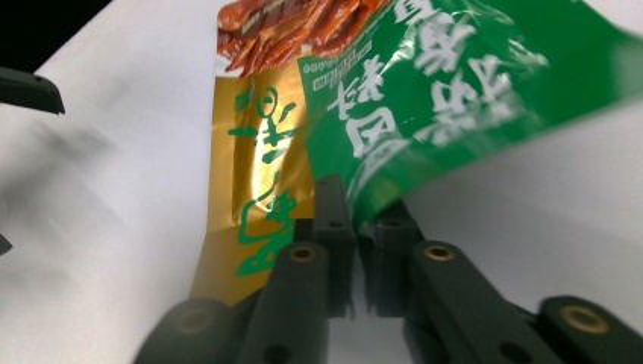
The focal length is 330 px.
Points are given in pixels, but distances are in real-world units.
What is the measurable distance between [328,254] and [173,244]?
114 mm

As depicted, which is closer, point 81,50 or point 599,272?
point 599,272

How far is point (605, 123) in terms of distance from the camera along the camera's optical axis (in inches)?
4.76

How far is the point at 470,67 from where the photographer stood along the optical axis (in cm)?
8.0

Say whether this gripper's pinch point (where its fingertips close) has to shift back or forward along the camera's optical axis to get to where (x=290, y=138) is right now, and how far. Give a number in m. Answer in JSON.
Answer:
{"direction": "forward", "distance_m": 0.052}

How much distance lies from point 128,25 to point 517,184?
1.056 ft

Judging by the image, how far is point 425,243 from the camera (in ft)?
0.247

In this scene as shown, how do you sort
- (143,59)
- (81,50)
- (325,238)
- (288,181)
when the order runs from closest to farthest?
(325,238) → (288,181) → (143,59) → (81,50)

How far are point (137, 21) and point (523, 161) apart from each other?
0.311 meters

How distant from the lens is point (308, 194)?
0.138 metres

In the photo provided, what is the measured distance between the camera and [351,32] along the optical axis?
178mm

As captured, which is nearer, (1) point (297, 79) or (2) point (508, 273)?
(2) point (508, 273)

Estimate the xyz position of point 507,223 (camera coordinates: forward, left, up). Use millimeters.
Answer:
(117, -67, -15)

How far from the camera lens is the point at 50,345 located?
6.39 inches

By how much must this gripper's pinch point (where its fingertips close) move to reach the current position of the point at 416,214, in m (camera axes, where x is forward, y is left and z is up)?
(0.018, -0.029, -0.006)

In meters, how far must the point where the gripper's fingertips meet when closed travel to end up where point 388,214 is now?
0.027

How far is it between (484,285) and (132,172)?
0.200 meters

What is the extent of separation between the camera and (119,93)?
242 mm

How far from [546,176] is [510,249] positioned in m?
0.031

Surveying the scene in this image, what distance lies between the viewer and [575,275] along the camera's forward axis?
0.104 meters

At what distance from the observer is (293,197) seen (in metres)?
0.142

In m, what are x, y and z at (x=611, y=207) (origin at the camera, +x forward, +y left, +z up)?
(0.109, -0.097, -0.008)

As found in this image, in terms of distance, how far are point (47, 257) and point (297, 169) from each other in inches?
6.37

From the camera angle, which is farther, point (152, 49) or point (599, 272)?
point (152, 49)

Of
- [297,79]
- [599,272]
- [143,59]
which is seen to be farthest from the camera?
[143,59]

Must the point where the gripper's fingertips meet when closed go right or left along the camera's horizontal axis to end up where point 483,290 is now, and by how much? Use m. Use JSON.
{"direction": "right", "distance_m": 0.021}

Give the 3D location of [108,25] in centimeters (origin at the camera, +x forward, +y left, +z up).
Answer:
(29.9, 19.4, 14.3)
